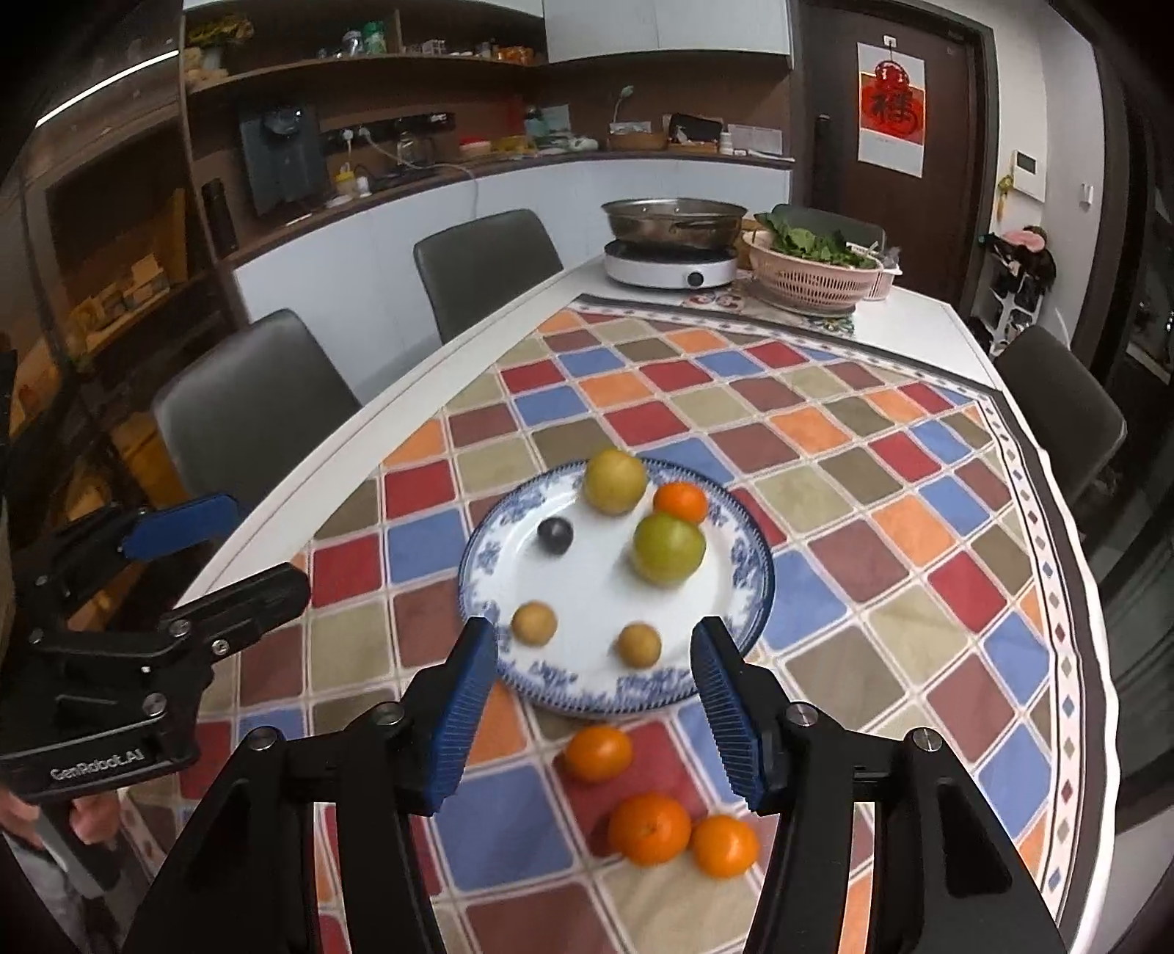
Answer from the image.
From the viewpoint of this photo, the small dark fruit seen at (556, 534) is 317 millimetres away.
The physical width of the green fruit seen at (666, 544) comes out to 45 millimetres.
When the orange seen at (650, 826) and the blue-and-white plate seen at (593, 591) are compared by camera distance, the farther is the blue-and-white plate.
